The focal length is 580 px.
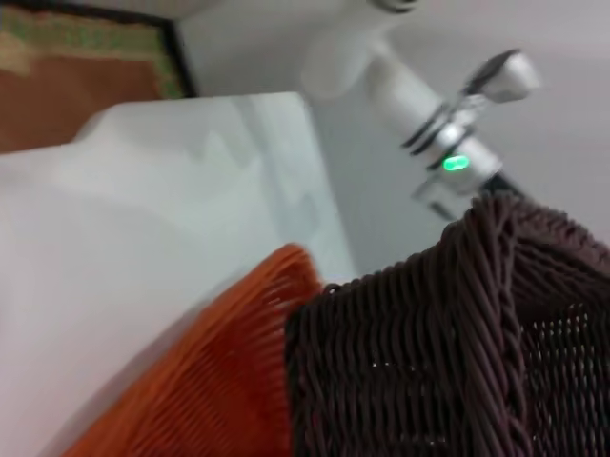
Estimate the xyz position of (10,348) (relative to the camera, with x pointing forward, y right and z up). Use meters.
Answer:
(0.314, -0.162, -0.064)

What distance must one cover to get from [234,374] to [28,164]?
226 mm

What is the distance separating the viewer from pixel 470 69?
4.423ft

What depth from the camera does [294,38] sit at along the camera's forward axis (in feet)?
5.217

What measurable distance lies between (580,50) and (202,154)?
922 millimetres

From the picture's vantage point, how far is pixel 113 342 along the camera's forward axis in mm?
381

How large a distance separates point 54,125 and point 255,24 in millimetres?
620

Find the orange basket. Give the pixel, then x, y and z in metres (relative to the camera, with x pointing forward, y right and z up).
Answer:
(220, 381), at (0.453, -0.071, -0.119)

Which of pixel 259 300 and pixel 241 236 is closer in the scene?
pixel 259 300

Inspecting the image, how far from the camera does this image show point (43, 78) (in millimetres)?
1370

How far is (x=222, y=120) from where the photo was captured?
57.0 centimetres

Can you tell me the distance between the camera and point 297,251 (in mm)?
440

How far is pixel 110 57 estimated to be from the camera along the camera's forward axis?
1593 millimetres

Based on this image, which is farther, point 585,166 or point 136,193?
point 585,166

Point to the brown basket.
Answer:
[476, 343]

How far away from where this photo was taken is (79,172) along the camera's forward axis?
1.269 ft

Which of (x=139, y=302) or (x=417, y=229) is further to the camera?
(x=417, y=229)

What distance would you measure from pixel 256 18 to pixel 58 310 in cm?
143.7

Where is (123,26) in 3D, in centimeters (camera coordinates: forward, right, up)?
(166.6, -53.7, 58.3)
